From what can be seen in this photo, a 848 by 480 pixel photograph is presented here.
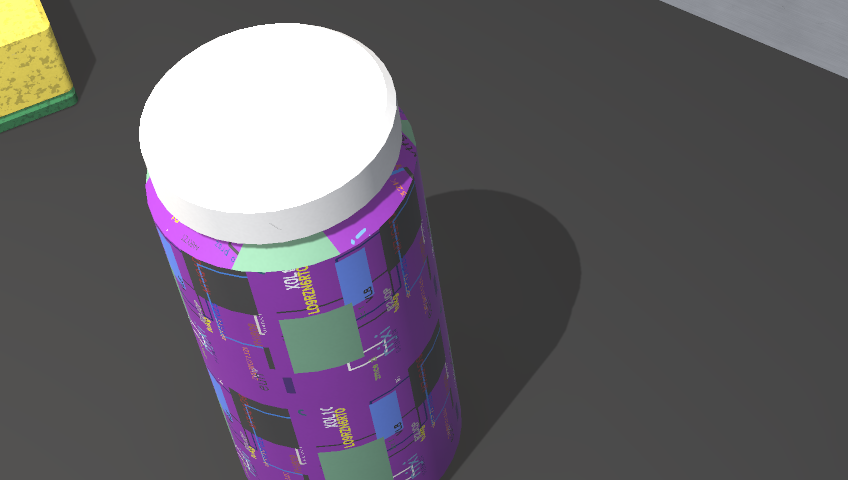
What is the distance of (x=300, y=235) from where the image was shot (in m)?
0.396

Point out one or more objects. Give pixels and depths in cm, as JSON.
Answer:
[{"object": "jar", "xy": [304, 254], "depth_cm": 40.0}]

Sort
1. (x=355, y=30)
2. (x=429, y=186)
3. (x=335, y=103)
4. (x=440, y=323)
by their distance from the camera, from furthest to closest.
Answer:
1. (x=355, y=30)
2. (x=429, y=186)
3. (x=440, y=323)
4. (x=335, y=103)

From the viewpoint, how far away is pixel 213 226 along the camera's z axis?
0.396 meters

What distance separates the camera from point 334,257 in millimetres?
401

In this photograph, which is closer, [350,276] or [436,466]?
[350,276]

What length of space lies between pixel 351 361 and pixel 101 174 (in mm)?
196

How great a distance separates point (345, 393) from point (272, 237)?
0.062 meters

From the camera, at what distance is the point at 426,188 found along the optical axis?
57.5cm

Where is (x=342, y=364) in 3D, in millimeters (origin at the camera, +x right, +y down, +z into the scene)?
(-20, 31, 431)

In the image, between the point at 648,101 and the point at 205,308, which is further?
the point at 648,101

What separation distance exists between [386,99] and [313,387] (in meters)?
0.080

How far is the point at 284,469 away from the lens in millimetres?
471

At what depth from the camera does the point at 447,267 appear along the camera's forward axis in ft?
1.814

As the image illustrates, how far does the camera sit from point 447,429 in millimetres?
488

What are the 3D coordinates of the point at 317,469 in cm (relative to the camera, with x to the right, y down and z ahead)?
(-2.9, 6.2, 46.7)

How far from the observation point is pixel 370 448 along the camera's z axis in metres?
0.462

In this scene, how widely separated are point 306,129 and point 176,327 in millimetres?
167
